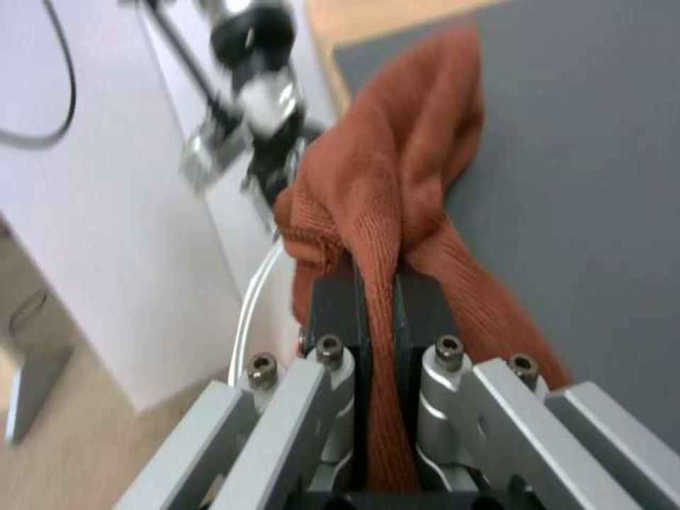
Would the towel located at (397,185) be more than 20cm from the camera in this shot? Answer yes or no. No
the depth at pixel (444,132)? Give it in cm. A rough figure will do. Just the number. 15
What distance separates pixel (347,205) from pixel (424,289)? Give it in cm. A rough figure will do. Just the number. 4
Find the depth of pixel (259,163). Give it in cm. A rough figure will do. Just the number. 29
